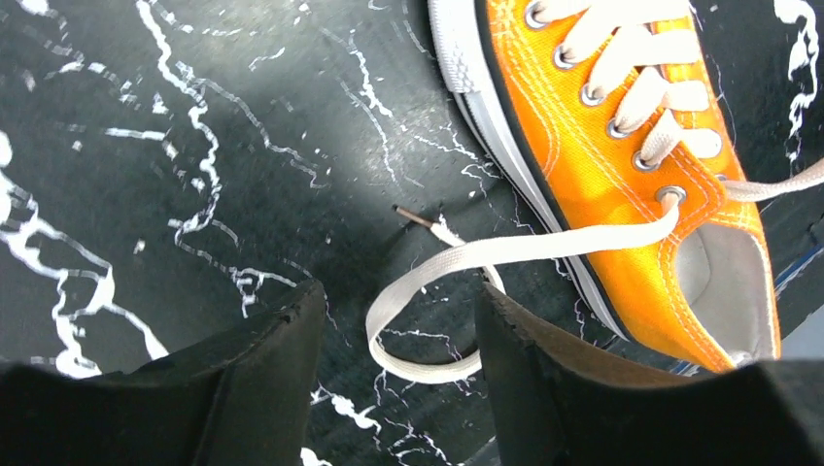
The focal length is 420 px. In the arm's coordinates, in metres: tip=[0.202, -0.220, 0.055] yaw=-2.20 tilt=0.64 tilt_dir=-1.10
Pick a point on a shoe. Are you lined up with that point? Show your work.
Shoe: at (576, 78)
Where the gripper would land, going straight down: (369, 250)
Error right in the picture: about 0.065 m
Error up in the picture: about 0.071 m
Picture right, in the arm's axes = (cos(yaw), sin(yaw)) = (cos(-2.20), sin(-2.20)) = (-0.589, -0.808)
Picture up, in the arm's axes = (-sin(yaw), cos(yaw)) = (0.808, -0.589)
Move = error right * picture right + error up * picture up = 0.065 * (-0.589, -0.808) + 0.071 * (0.808, -0.589) = (0.019, -0.094) m
New position = tip + move = (0.202, -0.220) + (0.019, -0.094) = (0.221, -0.314) m
Length of the move = sqrt(0.019^2 + (-0.094)^2) = 0.096 m
Lined up (within 0.02 m)? 0.096 >= 0.02, so no
